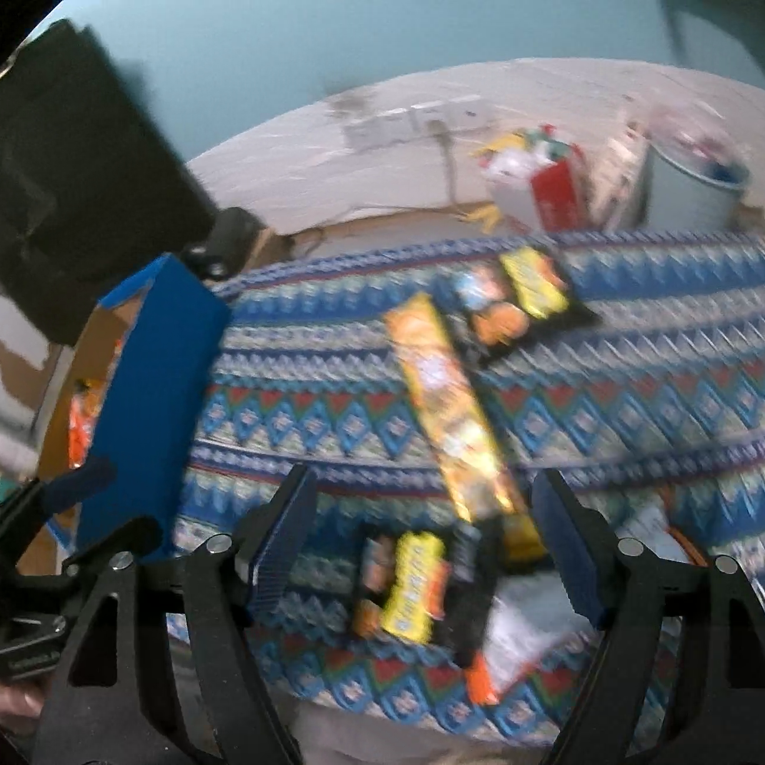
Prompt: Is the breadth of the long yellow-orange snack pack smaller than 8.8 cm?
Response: yes

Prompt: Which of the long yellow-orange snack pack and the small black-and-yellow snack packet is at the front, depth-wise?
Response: small black-and-yellow snack packet

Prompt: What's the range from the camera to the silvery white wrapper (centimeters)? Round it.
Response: 14

